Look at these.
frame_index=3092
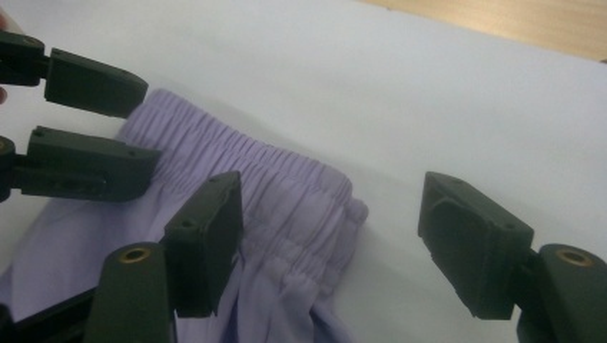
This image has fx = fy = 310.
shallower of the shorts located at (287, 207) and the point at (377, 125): shorts located at (287, 207)
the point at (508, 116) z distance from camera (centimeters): 16
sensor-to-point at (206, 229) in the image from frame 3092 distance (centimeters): 7
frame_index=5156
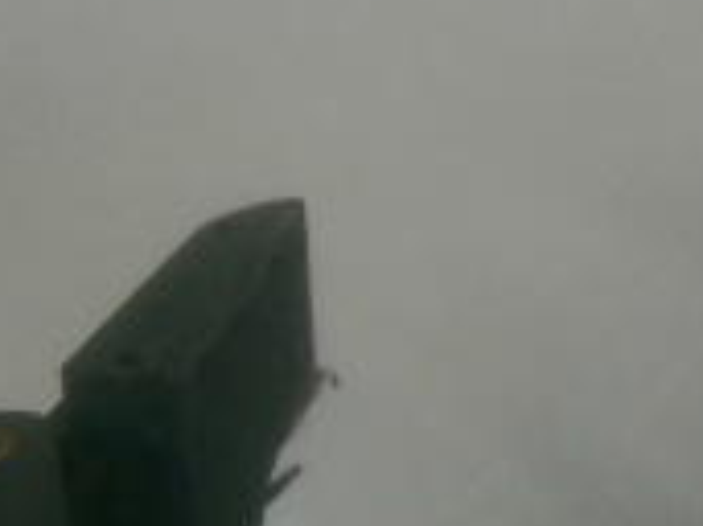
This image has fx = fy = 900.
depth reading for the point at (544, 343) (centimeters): 18
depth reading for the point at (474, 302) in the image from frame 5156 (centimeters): 19
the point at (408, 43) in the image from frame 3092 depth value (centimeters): 20
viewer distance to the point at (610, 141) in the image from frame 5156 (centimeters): 20
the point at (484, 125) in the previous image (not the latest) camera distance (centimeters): 16
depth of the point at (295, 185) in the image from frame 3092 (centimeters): 13
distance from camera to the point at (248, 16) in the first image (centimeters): 24
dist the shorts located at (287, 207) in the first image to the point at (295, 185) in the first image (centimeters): 1
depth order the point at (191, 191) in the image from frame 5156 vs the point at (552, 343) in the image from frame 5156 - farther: point at (191, 191) in the image from frame 5156
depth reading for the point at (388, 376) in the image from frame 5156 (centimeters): 18
